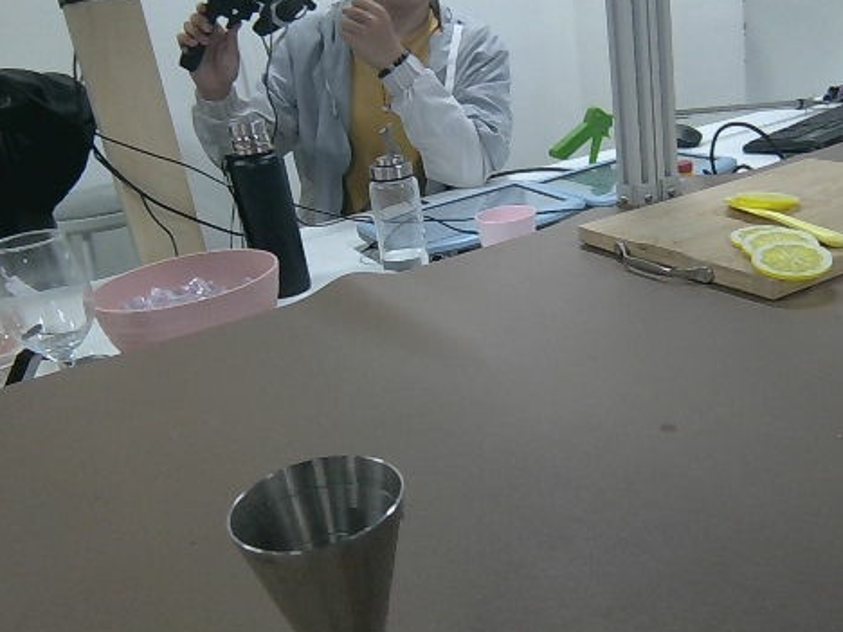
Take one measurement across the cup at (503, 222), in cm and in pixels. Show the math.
Physical size ≈ 7.0 cm
Edges: (478, 229), (534, 215)
Size in pixels = √((534 - 478)² + (229 - 215)²) = 58 px
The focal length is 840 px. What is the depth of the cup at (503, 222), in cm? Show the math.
Distance = focal length × physical size / size in pixels = 840 × 7.0 / 58 = 101.4 cm
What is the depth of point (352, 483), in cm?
24.5
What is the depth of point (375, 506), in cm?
24.3
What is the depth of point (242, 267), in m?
0.967
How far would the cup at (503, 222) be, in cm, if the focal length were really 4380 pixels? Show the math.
Distance = focal length × physical size / size in pixels = 4380 × 7.0 / 58 = 528.6 cm
